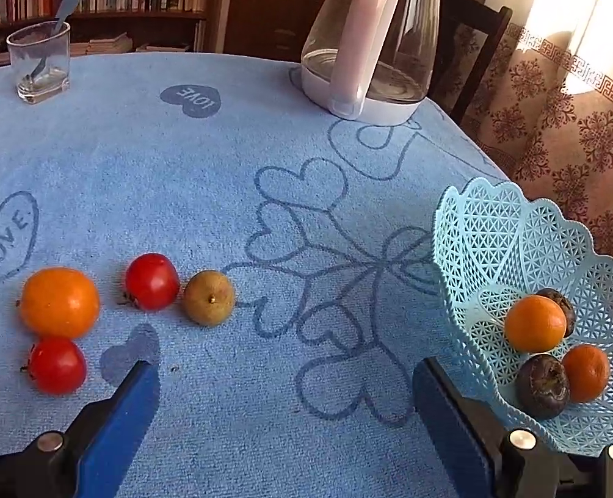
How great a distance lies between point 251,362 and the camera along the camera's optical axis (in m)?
0.18

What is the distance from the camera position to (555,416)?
0.17 metres

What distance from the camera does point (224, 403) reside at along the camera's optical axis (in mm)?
158

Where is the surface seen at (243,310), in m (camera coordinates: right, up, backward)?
(-0.034, -0.033, -0.197)

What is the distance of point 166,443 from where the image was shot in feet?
0.45

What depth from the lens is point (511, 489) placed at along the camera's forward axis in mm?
56

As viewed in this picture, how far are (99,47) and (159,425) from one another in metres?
1.96

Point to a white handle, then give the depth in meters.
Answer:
(372, 42), 0.290 meters

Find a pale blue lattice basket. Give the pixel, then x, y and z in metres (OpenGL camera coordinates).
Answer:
(491, 238), at (0.142, 0.009, -0.265)

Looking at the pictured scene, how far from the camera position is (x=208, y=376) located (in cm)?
16.6

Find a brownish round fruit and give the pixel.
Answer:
(208, 296)

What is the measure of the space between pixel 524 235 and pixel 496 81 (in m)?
0.96

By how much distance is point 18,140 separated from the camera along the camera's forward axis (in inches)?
9.80

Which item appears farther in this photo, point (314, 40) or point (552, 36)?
point (552, 36)

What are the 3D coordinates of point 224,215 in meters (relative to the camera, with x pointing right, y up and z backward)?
(-0.053, 0.022, -0.242)

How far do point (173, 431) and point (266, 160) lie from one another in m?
0.21

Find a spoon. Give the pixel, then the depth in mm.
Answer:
(39, 61), 281 mm

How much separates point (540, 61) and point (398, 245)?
3.294 feet

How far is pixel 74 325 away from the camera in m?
0.14

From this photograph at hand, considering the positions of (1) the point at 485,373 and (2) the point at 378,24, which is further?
(2) the point at 378,24

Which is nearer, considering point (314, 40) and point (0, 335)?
point (0, 335)
